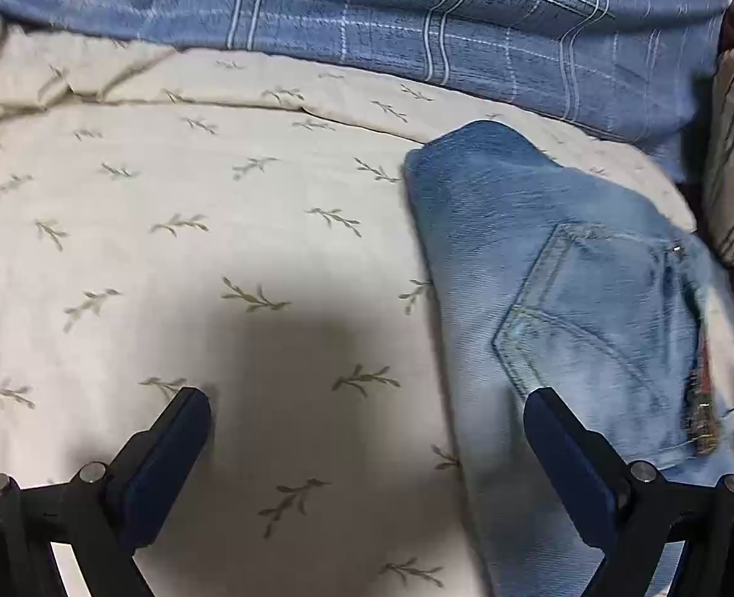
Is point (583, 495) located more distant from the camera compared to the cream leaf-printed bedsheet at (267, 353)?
No.
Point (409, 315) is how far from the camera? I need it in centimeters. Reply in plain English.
It's roughly 16.3 cm from the lens.
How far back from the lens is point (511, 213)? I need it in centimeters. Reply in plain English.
Depth: 14.5 cm.
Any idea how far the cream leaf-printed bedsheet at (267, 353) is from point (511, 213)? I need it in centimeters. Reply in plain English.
Somewhere around 11.0 cm.
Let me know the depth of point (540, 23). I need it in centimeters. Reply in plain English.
I'd estimate 26.8 cm.
